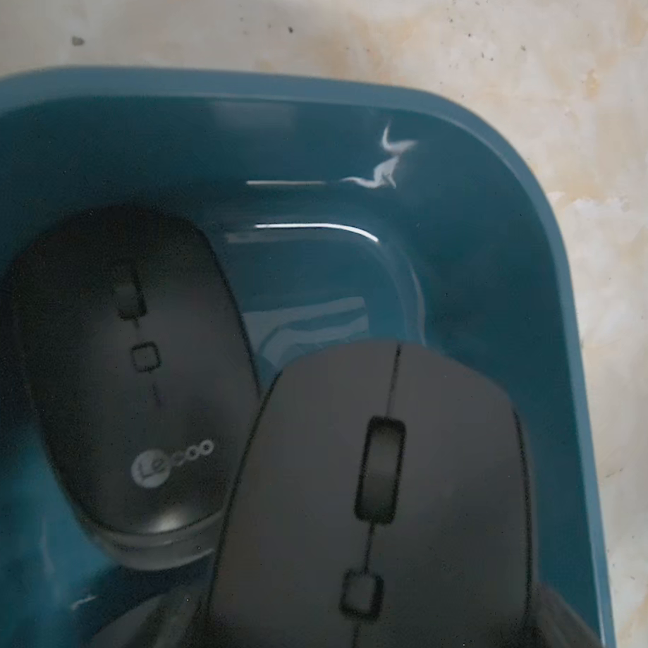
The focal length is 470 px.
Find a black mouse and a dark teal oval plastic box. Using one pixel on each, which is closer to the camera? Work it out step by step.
Black mouse: pixel (132, 344), depth ≈ 12.0 cm
Dark teal oval plastic box: pixel (372, 214), depth ≈ 16.6 cm
Depths: 12.0 < 16.6
Closer: black mouse
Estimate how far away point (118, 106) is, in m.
0.092
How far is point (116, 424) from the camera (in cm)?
11.6
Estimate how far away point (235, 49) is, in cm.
16.0
